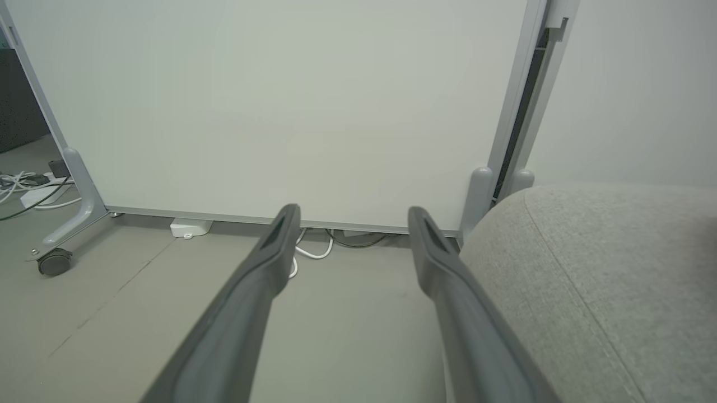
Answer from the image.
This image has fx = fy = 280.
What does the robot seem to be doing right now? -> No clear task is visible; the open gripper is just facing a whiteboard-like panel on a wheeled stand.
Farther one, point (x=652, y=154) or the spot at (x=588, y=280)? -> Point (x=652, y=154)
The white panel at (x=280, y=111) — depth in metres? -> Approximately 0.543 meters
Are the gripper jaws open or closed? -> Open
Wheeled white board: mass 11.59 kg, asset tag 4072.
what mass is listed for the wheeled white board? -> 11.59 kg
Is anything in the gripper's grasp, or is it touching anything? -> It isn't holding anything, and no contact is visible between the fingertips.
